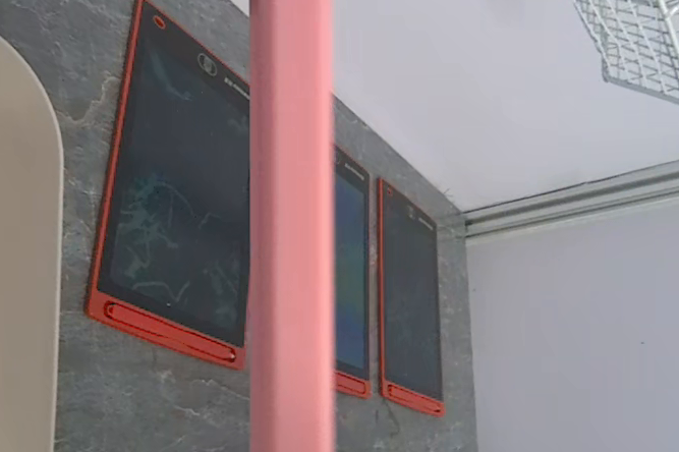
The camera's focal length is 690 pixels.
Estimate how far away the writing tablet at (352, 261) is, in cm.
65.2
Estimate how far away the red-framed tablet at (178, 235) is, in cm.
51.0
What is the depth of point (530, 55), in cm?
67.7
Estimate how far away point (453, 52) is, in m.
0.672
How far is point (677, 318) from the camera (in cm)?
82.3
